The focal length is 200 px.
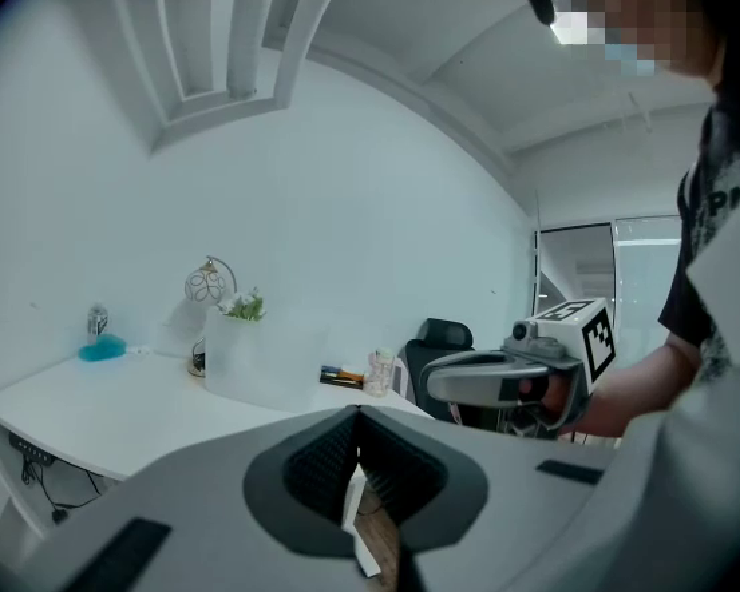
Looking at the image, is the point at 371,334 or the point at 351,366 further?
the point at 371,334

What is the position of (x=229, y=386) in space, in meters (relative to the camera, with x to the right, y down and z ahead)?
(-0.392, 0.255, 0.459)

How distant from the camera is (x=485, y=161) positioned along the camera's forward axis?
1749 mm

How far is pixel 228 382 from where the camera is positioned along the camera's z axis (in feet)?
1.51

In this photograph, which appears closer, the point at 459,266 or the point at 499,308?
the point at 459,266

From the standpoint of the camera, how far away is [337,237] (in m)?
0.90

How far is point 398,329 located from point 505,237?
1458mm

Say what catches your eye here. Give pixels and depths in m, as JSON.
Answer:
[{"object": "basket", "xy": [234, 360], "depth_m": 0.473}, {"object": "flowers", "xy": [242, 309], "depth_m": 0.575}]

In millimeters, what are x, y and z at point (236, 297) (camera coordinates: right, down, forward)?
(-415, 1, 552)

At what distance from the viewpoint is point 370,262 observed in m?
0.99

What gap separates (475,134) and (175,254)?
271.5 cm

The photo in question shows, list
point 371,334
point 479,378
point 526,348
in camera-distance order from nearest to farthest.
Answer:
point 479,378 < point 526,348 < point 371,334

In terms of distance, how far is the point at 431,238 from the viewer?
119.4 centimetres

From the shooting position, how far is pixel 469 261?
1.38 metres

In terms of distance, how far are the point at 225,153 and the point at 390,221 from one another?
85.0 cm

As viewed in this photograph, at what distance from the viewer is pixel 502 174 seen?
6.296ft

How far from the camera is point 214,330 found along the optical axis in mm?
467

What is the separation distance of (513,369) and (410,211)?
3.679ft
